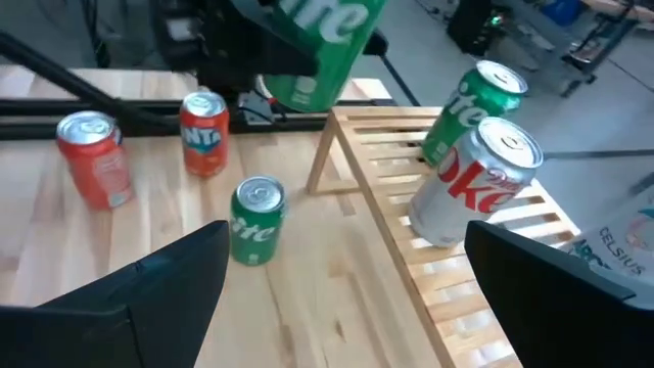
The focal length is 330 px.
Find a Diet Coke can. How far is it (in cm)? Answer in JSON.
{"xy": [492, 162], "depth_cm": 24.6}
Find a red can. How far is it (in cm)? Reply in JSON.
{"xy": [92, 148], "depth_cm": 37.1}
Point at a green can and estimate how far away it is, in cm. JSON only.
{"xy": [486, 96], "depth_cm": 32.6}
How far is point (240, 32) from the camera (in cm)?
21.4
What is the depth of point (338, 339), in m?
0.412
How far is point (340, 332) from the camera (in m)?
0.419
